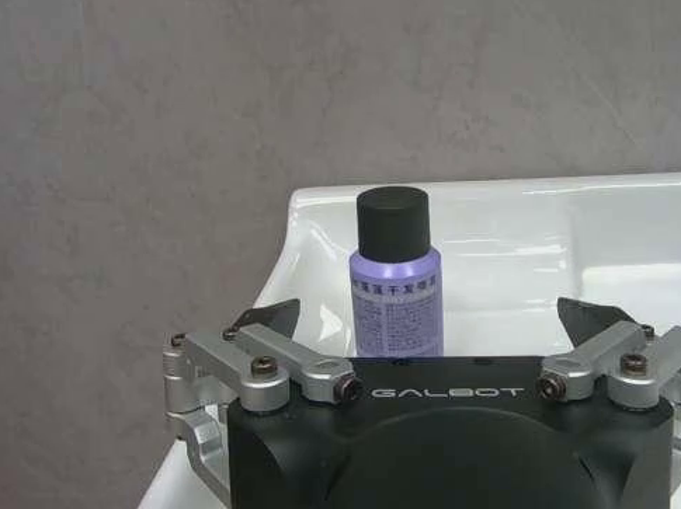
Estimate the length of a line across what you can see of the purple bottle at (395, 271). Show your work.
True span ~ 4.0 cm
Opposite edges: (350, 274), (439, 270)
Span in the image = sqrt((439 - 350)**2 + (274 - 270)**2) = 89 px
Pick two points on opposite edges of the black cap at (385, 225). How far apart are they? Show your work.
True span ~ 3.1 cm
Opposite edges: (358, 225), (428, 225)
Span in the image = 428 - 358 = 70 px
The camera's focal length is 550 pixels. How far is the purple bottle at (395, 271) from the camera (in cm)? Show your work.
Depth = focal length * true span / span in the image = 550 * 4.0 / 89 = 24.7 cm
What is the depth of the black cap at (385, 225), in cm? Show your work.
Depth = focal length * true span / span in the image = 550 * 3.1 / 70 = 24.4 cm
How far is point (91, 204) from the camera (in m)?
0.446
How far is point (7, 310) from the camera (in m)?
0.481
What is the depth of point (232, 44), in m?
0.402
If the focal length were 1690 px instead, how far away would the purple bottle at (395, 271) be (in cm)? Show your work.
Depth = focal length * true span / span in the image = 1690 * 4.0 / 89 = 76.0 cm
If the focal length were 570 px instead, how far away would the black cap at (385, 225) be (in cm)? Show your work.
Depth = focal length * true span / span in the image = 570 * 3.1 / 70 = 25.2 cm
